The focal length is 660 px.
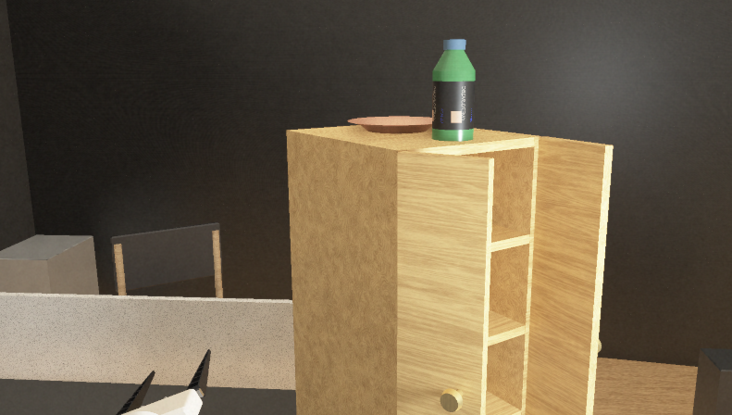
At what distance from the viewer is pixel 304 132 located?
99.6 cm

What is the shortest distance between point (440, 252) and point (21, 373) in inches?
49.94

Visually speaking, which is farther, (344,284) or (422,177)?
(344,284)

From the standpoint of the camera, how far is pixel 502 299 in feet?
3.345

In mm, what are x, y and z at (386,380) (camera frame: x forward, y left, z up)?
(884, -27, -232)

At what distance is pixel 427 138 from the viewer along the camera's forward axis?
0.919 meters

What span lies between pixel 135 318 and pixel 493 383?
34.32 inches

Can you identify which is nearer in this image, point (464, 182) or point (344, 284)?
point (464, 182)

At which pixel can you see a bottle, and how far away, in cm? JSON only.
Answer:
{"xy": [453, 94], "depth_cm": 87.1}

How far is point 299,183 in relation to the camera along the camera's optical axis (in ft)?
3.355

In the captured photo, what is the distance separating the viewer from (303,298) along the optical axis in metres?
1.061

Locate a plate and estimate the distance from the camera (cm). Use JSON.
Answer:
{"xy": [394, 121], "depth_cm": 107.4}

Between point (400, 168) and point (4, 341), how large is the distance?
124.8cm

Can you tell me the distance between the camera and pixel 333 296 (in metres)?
0.977

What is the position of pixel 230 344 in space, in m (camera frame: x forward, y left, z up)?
(1.514, 0.310, -0.314)

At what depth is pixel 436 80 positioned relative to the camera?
0.881 meters

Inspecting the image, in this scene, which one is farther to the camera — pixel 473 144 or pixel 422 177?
pixel 473 144

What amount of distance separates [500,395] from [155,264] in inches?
73.43

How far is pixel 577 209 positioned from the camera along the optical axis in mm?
878
